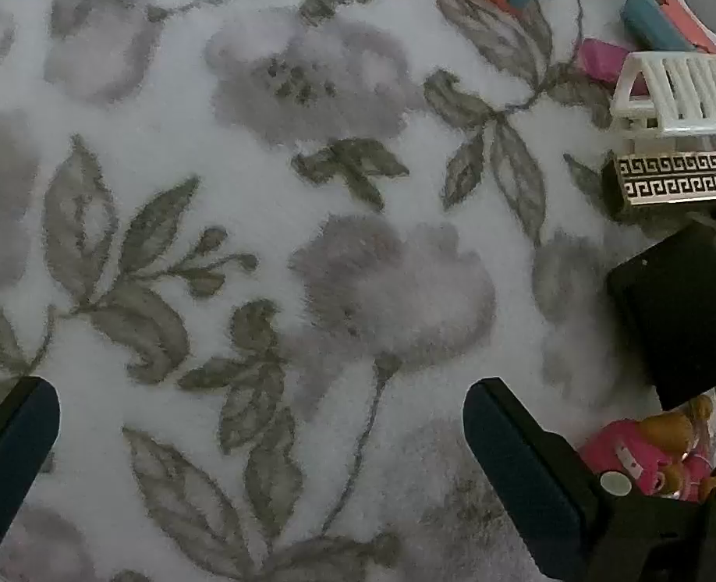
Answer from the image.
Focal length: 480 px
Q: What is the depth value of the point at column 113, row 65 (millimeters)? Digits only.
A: 137
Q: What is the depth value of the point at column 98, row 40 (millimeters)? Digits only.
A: 137
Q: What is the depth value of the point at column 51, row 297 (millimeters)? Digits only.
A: 126
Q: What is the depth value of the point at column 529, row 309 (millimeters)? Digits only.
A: 153
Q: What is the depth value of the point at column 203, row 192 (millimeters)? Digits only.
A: 138
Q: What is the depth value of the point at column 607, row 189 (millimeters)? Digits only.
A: 165
